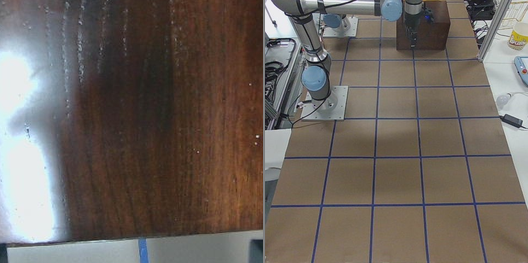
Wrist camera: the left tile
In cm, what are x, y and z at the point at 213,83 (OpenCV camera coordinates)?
(4.9, -2.9, 24.3)

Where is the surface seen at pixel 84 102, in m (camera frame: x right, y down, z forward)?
(-0.029, -0.018, 0.241)

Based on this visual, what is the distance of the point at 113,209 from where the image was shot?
26.4 cm

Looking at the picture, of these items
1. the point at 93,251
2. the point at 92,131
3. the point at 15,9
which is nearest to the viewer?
the point at 15,9

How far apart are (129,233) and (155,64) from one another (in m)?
0.114

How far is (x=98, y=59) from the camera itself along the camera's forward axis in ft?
0.767

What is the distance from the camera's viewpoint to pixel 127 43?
232 mm

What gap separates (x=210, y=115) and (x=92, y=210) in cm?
9.7

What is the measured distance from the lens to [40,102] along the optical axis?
0.239 meters

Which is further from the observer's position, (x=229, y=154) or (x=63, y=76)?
(x=229, y=154)

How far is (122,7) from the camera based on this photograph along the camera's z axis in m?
0.226

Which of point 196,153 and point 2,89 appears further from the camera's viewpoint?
point 196,153

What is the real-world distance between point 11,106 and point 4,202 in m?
0.066

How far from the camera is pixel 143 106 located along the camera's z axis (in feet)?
0.801

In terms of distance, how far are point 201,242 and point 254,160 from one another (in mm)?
280

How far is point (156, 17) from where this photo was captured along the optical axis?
0.229 metres

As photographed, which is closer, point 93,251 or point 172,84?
point 172,84

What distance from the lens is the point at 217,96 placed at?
0.245 metres

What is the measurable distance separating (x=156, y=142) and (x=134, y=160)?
1.9 cm

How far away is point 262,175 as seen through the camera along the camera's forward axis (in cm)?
26.3

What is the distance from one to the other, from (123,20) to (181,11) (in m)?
0.034

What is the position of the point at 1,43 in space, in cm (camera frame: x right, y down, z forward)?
(-7.7, -5.2, 22.7)

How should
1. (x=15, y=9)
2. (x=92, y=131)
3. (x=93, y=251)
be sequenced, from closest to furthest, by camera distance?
(x=15, y=9), (x=92, y=131), (x=93, y=251)
